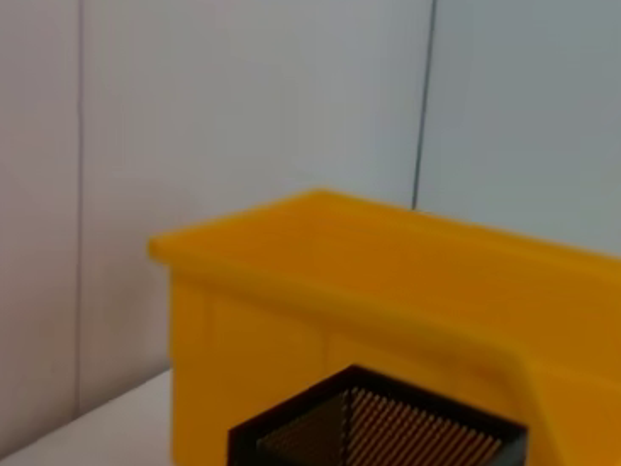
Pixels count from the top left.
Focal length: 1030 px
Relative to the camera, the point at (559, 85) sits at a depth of 80.7 cm.
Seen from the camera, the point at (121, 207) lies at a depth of 56.4 cm.
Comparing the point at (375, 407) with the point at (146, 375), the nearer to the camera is the point at (375, 407).
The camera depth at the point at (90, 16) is 51.3 cm.
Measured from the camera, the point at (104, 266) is 56.2 cm away.
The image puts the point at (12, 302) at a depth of 51.1 cm.
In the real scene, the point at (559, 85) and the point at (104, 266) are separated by 41.5 cm, point to point.
